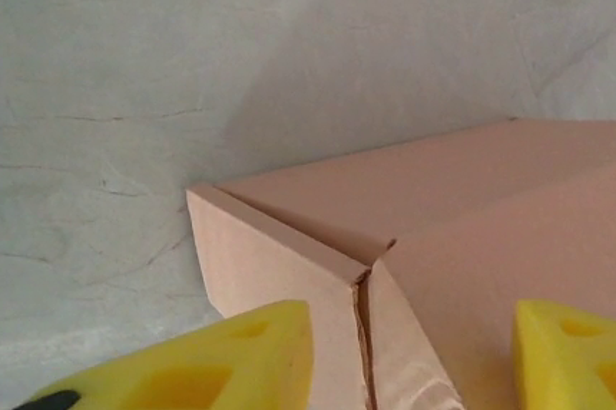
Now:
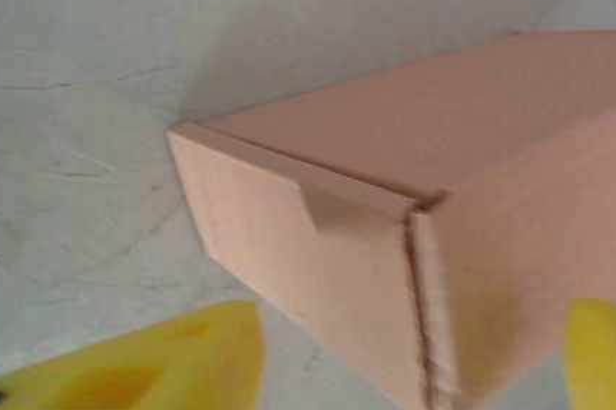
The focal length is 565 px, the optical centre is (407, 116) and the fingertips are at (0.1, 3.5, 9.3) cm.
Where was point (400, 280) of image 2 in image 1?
[353, 332]
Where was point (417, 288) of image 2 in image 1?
[366, 339]
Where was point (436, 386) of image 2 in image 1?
out of view
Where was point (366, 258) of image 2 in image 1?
[328, 313]
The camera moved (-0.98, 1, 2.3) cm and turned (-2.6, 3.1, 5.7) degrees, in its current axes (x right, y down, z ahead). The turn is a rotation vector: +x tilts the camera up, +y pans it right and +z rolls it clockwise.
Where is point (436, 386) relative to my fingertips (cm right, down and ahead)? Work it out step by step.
In image 1: out of view, so can't triangulate
Estimated depth ~ 9.1 cm
Right of the camera = (x - centre x) * depth / focal length = (436 - 407) * 9.1 / 565 = 0.5 cm
Down from the camera = (y - centre y) * depth / focal length = (386 - 116) * 9.1 / 565 = 4.3 cm
From the fingertips = (right, down, depth) - fingertips = (0.5, 4.3, 9.1) - (0.1, 3.5, 9.3) = (0.4, 0.8, -0.2) cm
Between the fingers? yes
